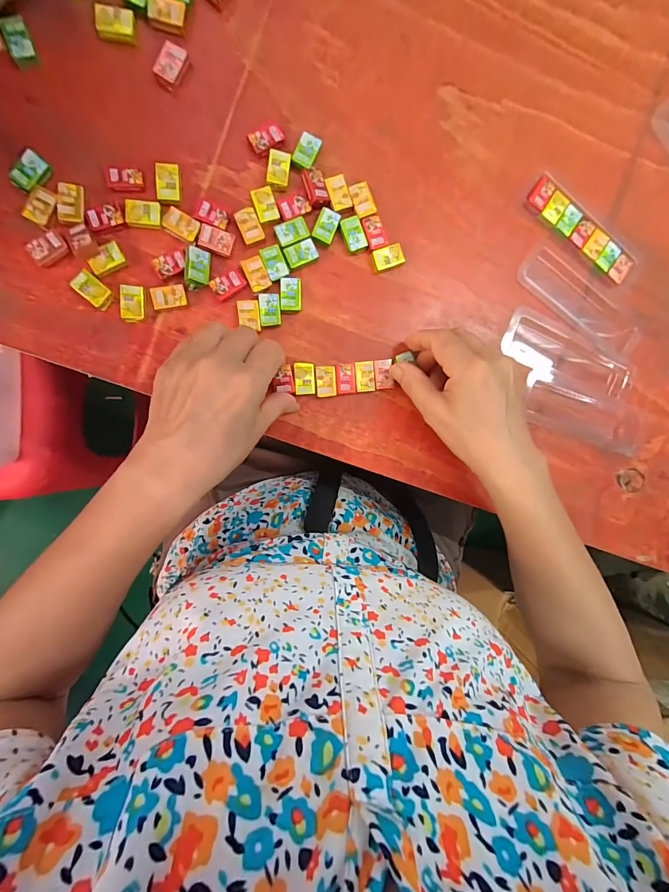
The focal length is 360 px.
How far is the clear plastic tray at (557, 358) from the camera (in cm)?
33.3
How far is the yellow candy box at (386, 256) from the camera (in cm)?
30.2
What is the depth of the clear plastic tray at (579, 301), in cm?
33.1
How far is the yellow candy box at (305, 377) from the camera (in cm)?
30.3
